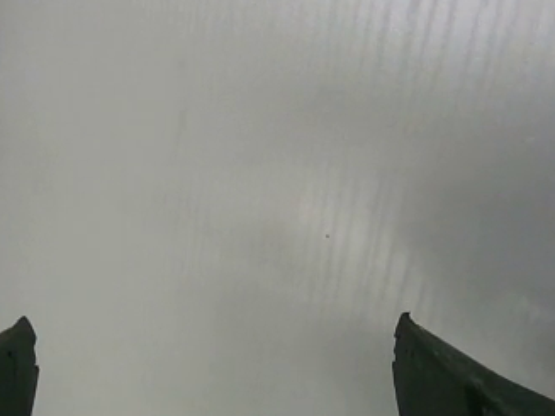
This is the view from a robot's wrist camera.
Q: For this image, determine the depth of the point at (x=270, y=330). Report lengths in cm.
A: The camera is 22.8 cm from the point at (x=270, y=330).
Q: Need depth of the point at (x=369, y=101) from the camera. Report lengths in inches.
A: It's roughly 7.8 in from the lens.
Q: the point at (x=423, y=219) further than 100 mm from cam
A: Yep.
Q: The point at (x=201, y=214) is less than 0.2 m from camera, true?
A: Nope.
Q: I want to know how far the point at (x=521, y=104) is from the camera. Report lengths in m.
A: Its depth is about 0.175 m.
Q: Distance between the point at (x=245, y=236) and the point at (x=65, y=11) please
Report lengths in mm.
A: I'd say 123 mm.
